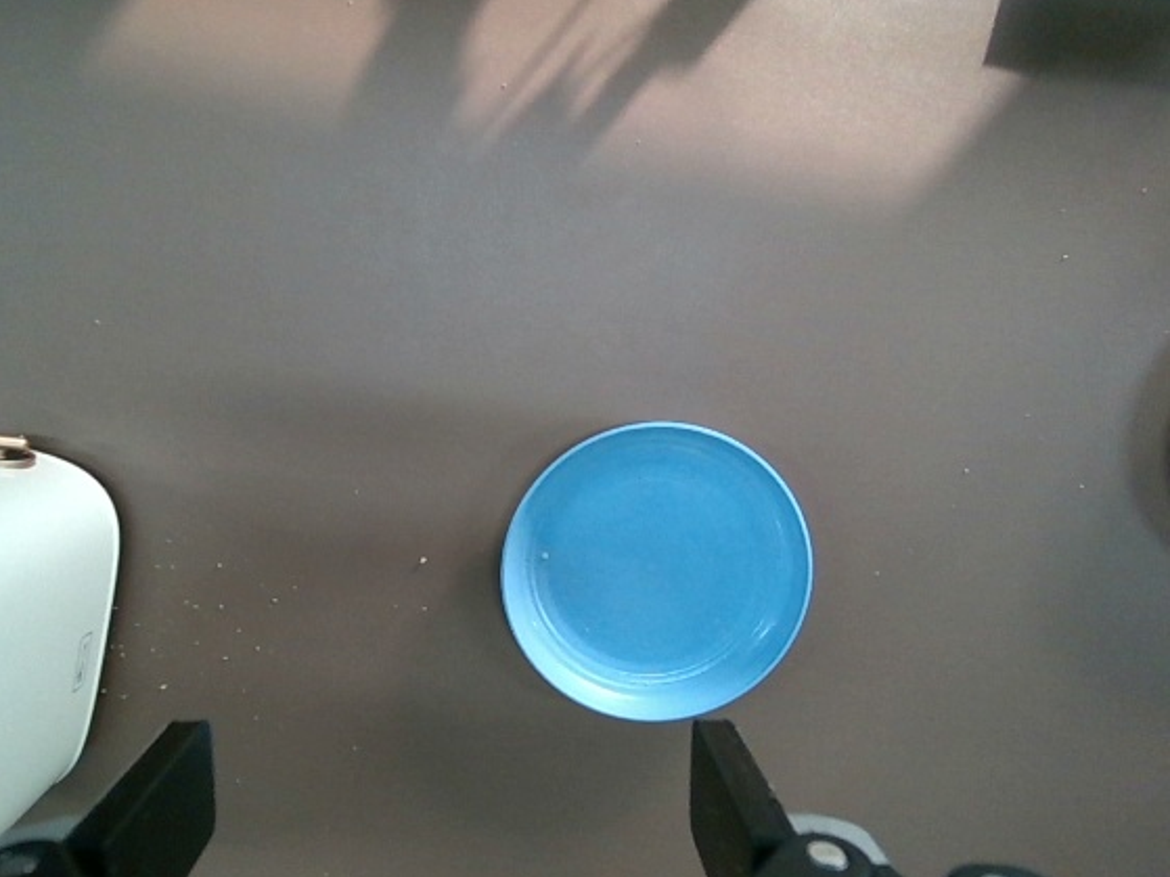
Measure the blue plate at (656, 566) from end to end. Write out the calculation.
Actual span: about 19.7 cm
Endpoints: (503, 571), (811, 571)
Span in the image = 811 - 503 = 308 px
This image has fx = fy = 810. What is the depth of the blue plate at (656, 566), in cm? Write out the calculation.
Depth = focal length * actual span / span in the image = 810 * 19.7 / 308 = 51.8 cm
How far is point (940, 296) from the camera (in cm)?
51.9
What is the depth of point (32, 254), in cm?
50.8
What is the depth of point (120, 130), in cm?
49.8
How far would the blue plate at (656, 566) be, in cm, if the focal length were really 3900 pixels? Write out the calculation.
Depth = focal length * actual span / span in the image = 3900 * 19.7 / 308 = 249.4 cm
